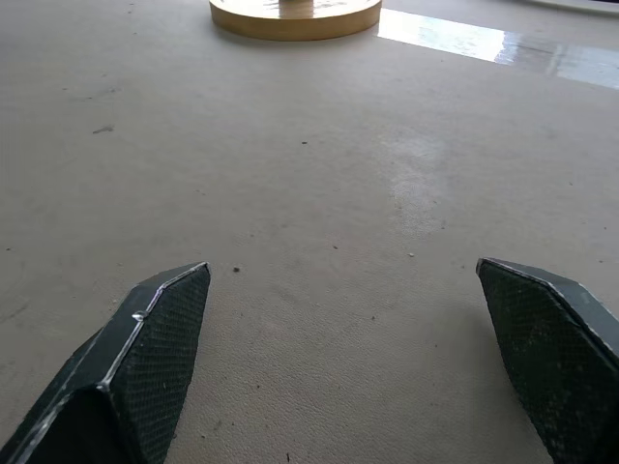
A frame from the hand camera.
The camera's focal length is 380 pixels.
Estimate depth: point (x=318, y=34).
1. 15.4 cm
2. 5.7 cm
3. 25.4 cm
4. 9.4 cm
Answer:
3
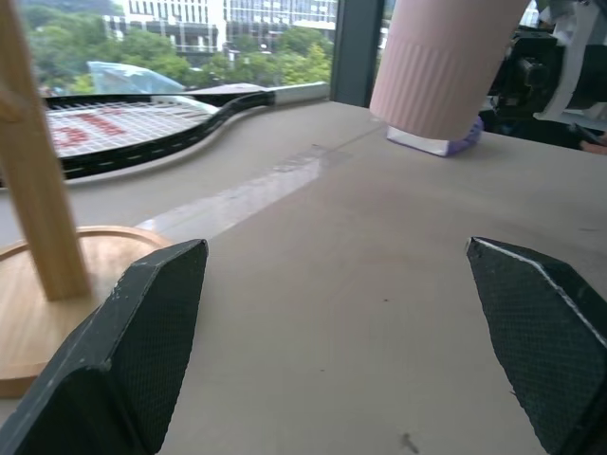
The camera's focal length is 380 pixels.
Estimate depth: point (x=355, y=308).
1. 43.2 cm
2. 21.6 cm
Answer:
2
